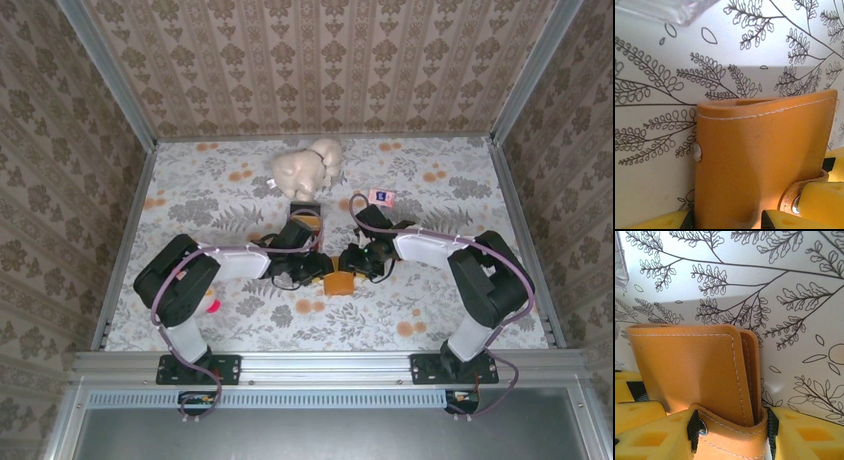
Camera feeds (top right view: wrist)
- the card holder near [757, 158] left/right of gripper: right
